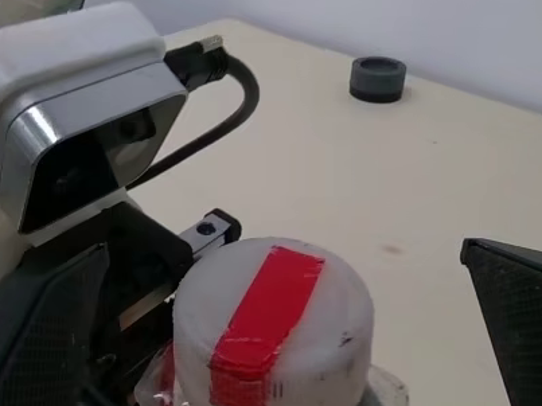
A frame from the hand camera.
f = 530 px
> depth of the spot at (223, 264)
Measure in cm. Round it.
11
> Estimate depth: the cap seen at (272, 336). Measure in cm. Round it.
9
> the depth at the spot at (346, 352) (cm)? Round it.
9
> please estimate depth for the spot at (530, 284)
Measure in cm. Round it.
8
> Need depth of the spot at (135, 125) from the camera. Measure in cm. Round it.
12
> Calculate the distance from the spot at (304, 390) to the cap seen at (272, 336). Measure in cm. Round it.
1
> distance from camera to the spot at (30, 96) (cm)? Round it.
10
